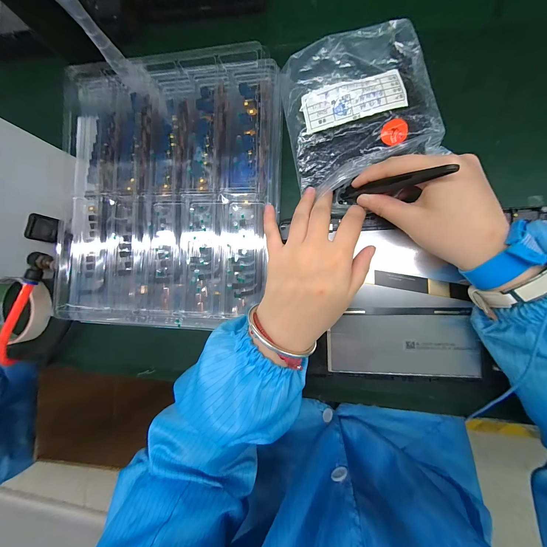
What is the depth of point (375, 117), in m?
0.232
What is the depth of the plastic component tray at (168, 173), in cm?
25.2
